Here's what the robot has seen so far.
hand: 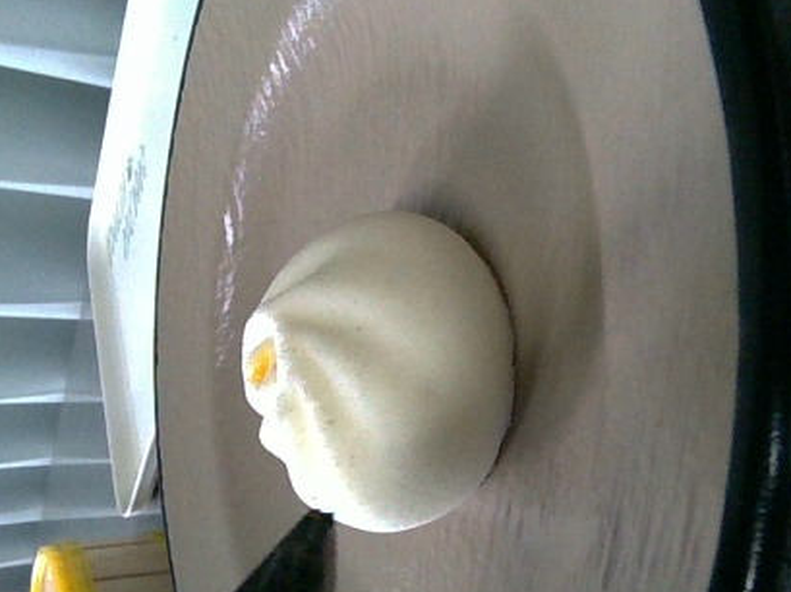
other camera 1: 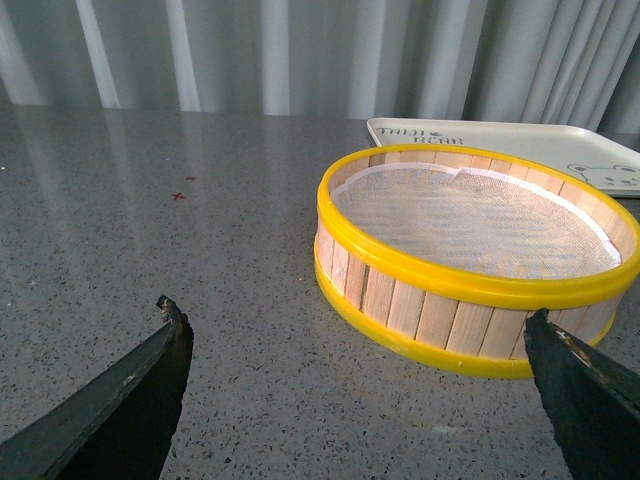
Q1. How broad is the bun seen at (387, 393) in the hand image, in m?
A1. 0.045 metres

